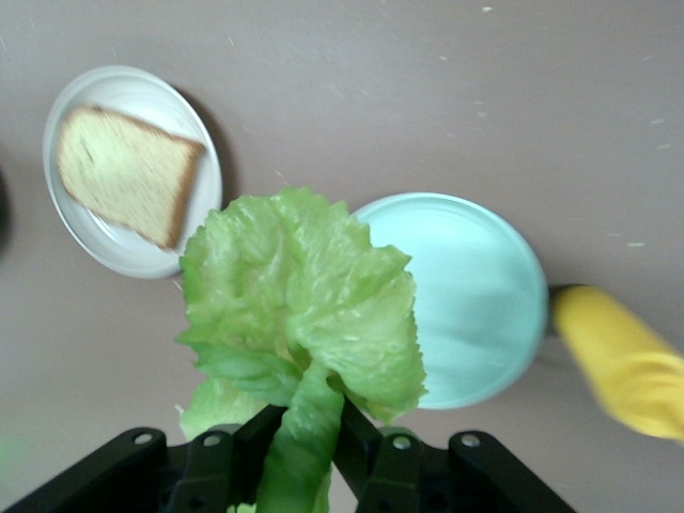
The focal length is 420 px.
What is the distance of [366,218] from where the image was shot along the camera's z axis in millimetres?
365

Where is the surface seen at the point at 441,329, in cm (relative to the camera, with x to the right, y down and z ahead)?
(9.0, 6.6, 38.5)

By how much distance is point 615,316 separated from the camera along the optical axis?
0.926 feet

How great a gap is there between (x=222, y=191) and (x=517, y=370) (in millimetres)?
323

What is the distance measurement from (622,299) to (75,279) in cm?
57.2

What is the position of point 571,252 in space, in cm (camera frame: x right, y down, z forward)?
(19.2, -0.5, 34.8)

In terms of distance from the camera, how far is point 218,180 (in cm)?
38.6

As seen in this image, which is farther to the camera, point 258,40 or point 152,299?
point 152,299

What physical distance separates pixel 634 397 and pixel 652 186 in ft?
0.620

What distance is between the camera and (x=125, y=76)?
38.4 cm

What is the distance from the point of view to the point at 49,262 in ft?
1.606

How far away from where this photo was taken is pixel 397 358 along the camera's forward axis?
13.4 centimetres

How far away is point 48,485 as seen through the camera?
8.8 centimetres

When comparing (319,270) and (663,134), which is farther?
(663,134)

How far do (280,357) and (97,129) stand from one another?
383 mm

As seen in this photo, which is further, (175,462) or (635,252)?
(635,252)

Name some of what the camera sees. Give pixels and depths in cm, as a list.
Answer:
- ruffled lettuce leaf (299, 304): 13.3 cm
- beige plate (86, 230): 44.3 cm
- mint-green plate (482, 299): 36.9 cm

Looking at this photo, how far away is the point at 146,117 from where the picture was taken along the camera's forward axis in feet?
1.327
